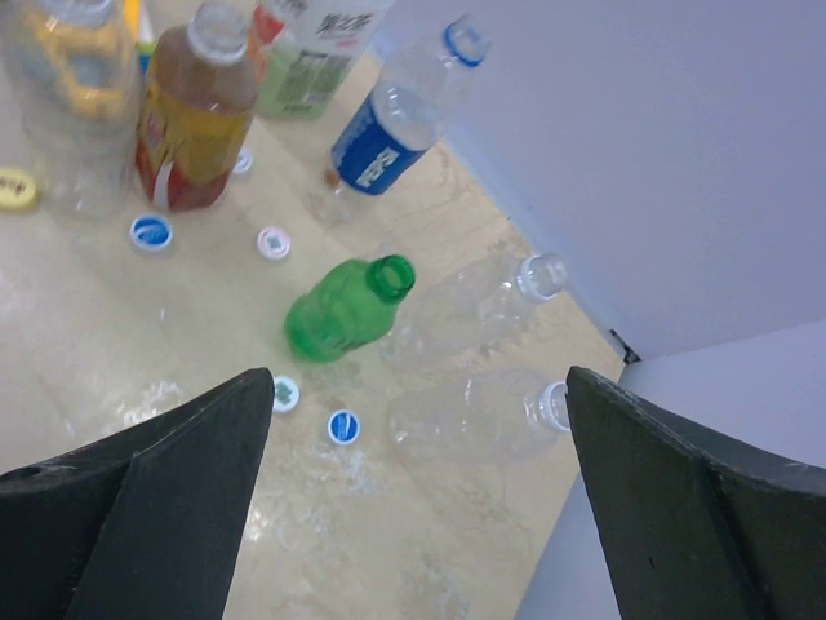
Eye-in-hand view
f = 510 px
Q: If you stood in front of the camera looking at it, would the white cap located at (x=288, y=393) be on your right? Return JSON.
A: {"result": "yes"}
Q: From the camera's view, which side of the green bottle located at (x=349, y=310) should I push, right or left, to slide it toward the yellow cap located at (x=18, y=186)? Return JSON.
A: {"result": "right"}
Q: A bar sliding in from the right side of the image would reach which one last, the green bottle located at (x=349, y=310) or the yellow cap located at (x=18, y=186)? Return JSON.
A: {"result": "the yellow cap"}
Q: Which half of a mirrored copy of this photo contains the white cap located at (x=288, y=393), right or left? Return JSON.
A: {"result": "right"}
